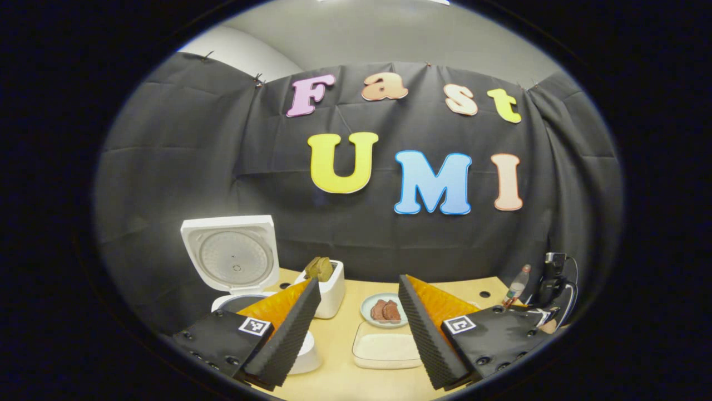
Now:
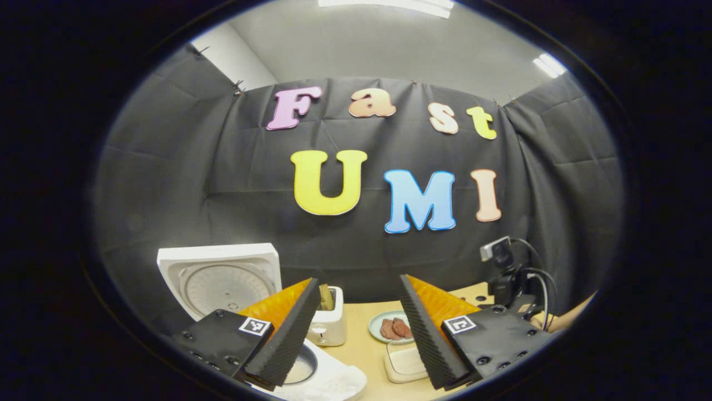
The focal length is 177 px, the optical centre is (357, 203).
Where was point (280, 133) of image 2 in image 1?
[299, 120]
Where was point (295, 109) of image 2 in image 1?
[311, 96]
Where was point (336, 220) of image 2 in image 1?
[348, 199]
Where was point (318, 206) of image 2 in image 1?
[332, 185]
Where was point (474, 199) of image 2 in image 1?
[493, 185]
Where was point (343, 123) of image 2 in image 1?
[356, 107]
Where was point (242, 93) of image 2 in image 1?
[262, 85]
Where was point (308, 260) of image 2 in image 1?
[321, 236]
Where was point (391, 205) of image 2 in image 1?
[402, 186]
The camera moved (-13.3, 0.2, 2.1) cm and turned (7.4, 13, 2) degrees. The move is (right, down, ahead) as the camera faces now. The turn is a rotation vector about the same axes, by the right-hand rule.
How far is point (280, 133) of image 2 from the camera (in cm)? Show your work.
In image 1: (299, 120)
Lens distortion: too large to triangulate
Depth by eye ≈ 80.2 cm
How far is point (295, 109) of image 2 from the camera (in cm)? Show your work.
In image 1: (311, 96)
Lens distortion: too large to triangulate
Depth by eye ≈ 82.6 cm
